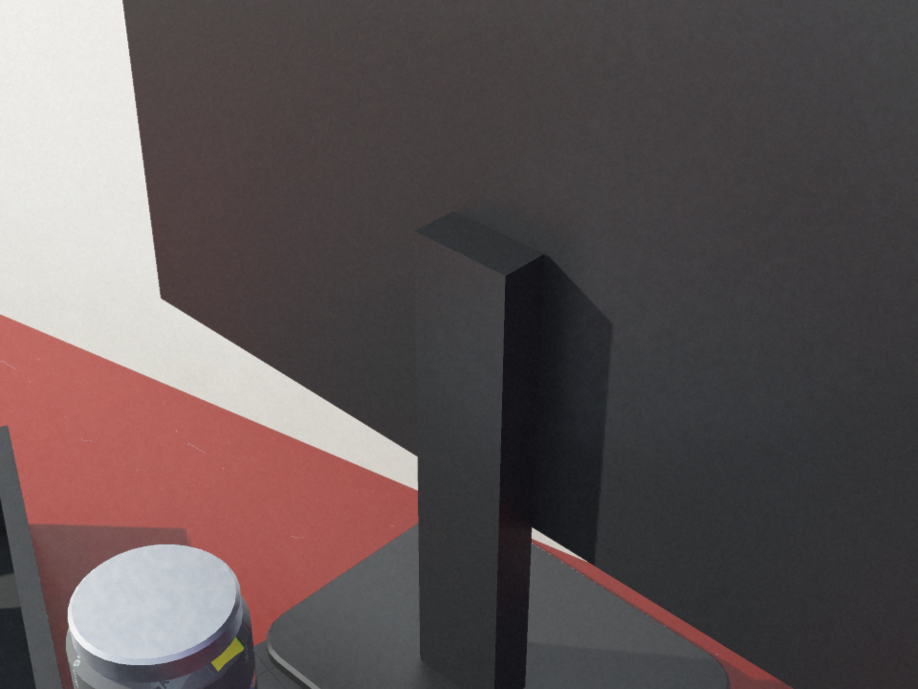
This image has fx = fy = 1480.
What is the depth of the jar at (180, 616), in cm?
67.5
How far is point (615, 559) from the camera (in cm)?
69.7
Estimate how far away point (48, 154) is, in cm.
128.7
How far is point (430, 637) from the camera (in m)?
0.79
